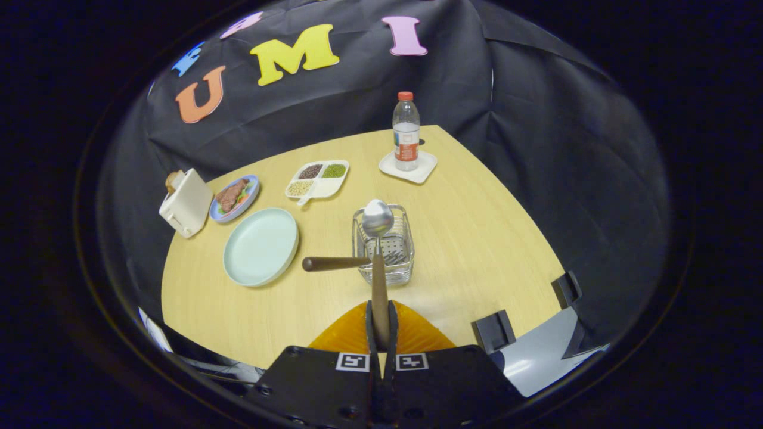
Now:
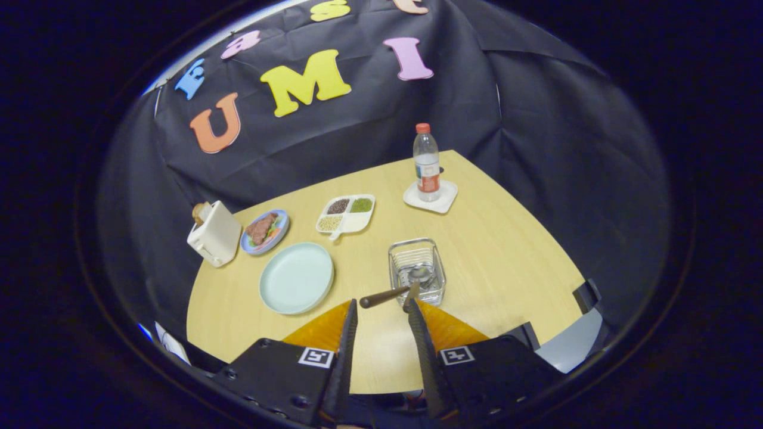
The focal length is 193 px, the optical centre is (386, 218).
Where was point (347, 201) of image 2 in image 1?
[320, 167]
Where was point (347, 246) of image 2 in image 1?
[315, 212]
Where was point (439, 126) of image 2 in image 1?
[426, 102]
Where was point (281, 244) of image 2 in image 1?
[249, 210]
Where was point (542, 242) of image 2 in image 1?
[522, 223]
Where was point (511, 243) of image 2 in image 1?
[489, 220]
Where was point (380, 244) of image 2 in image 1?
[349, 211]
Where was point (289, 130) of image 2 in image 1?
[270, 98]
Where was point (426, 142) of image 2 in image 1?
[408, 110]
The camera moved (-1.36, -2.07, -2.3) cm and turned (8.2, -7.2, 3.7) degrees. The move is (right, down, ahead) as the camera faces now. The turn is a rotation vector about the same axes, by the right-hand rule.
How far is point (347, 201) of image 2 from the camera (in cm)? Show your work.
Match in image 1: (320, 167)
Lens distortion: too large to triangulate
Depth ≈ 56.4 cm
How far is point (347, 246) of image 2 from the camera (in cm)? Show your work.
Match in image 1: (315, 212)
Lens distortion: small
With the camera's turn undone = (315, 212) rotated by (-8.2, 7.2, -3.7) degrees = (342, 243)
Disparity in x = 342 − 347 = -5 px, too small to triangulate
Depth ≈ 43.9 cm
